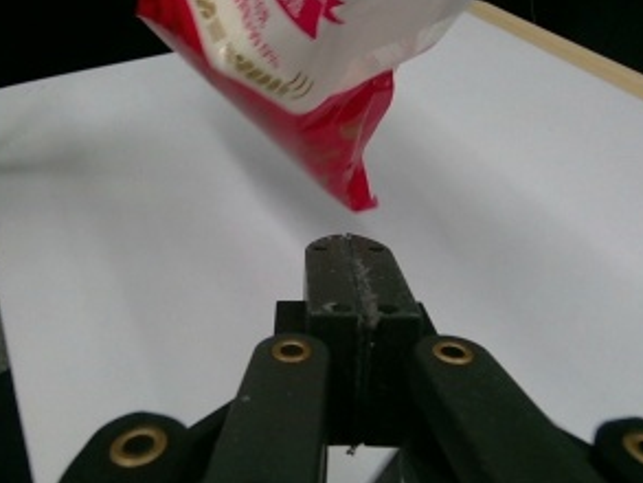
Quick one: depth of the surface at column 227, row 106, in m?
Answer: 0.392m.
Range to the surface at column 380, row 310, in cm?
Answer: 8.1cm.
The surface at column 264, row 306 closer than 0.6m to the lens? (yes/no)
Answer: Yes.
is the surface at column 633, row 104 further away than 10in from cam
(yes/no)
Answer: Yes.
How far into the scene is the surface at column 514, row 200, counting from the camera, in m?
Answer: 0.324m.
